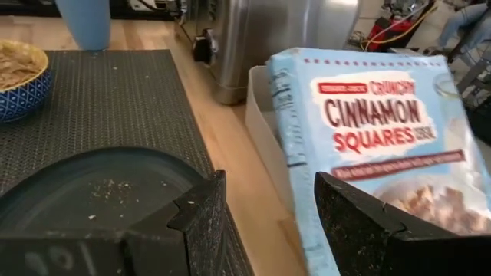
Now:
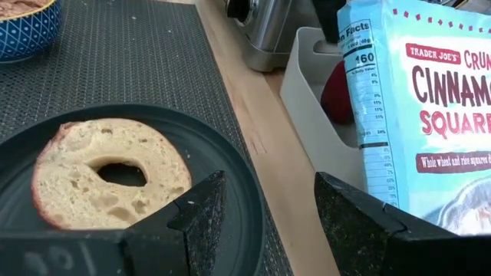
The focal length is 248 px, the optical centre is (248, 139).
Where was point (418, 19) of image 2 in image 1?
[327, 63]
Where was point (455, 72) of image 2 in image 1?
[363, 99]
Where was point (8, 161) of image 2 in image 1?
[12, 206]
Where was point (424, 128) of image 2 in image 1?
[338, 147]
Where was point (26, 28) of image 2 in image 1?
[23, 94]
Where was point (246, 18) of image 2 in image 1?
[210, 61]
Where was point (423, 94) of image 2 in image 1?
[335, 120]
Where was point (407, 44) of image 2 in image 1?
[319, 84]
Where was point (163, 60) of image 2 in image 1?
[141, 104]
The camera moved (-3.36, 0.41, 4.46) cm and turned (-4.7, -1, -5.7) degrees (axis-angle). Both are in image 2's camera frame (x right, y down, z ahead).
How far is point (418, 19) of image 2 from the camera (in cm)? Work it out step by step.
Match in image 1: (327, 63)
Lens distortion: small
Without the rotation = (327, 63) rotated by (4.7, 1, 5.7) degrees = (343, 48)
Disparity in x = 343 − 418 = -75 px
Pixels from centre = 343 − 248 = 95 px
Depth = (focal length × move right − pixels from centre × move ahead) ÷ disparity = (248 × (-3.36) − 95 × 4.46) ÷ (-75) = (-833.28 − 423.7) ÷ (-75) = -1256.98 ÷ (-75) = 16.8 cm
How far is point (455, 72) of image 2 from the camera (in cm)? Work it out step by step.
Match in image 1: (363, 99)
Lens distortion: small
Without the rotation = (363, 99) rotated by (4.7, 1, 5.7) degrees = (375, 90)
Disparity in x = 375 − 455 = -80 px
Pixels from centre = 375 − 248 = 127 px
Depth = (focal length × move right − pixels from centre × move ahead) ÷ disparity = (248 × (-3.36) − 127 × 4.46) ÷ (-80) = (-833.28 − 566.42) ÷ (-80) = -1399.7 ÷ (-80) = 17.5 cm
